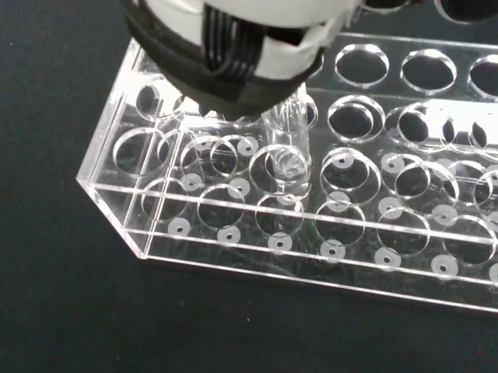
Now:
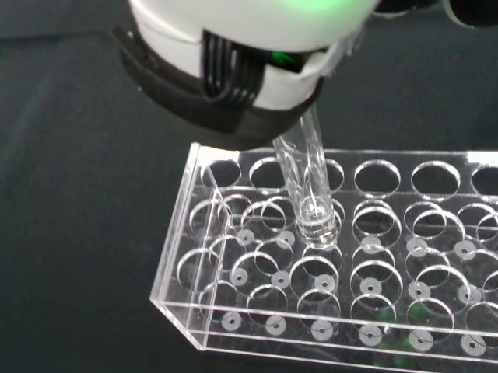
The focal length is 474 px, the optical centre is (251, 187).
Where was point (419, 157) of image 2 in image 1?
[412, 44]
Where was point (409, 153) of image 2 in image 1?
[402, 40]
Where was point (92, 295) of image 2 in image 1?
[19, 192]
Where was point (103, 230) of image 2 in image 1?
[38, 122]
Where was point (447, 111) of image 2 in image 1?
[438, 24]
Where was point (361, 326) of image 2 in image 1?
[324, 240]
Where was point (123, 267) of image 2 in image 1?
[58, 165]
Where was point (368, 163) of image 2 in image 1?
[353, 47]
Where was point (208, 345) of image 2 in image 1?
[150, 252]
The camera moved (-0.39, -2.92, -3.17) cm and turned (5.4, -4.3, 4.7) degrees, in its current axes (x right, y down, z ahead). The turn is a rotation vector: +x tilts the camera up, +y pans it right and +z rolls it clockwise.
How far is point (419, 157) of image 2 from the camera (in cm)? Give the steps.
Match in image 1: (412, 44)
Lens distortion: small
Corrected for the turn = (412, 44) rotated by (-5.4, 4.3, -4.7) degrees = (437, 74)
Parallax in y = 74 - 157 = -83 px
Pixels from centre = 74 - 187 = -113 px
Depth = (focal length · move down - pixels from centre · move ahead) / parallax = (474 · (-2.92) - (-113) · (-3.17)) / (-83) = (-1384.08 - 358.21) / (-83) = -1742.29 / (-83) = 21.0 cm
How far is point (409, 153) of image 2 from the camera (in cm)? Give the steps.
Match in image 1: (402, 40)
Lens distortion: small
Corrected for the turn = (402, 40) rotated by (-5.4, 4.3, -4.7) degrees = (427, 71)
Parallax in y = 71 - 153 = -82 px
Pixels from centre = 71 - 187 = -116 px
Depth = (focal length · move down - pixels from centre · move ahead) / parallax = (474 · (-2.92) - (-116) · (-3.17)) / (-82) = (-1384.08 - 367.72) / (-82) = -1751.8 / (-82) = 21.4 cm
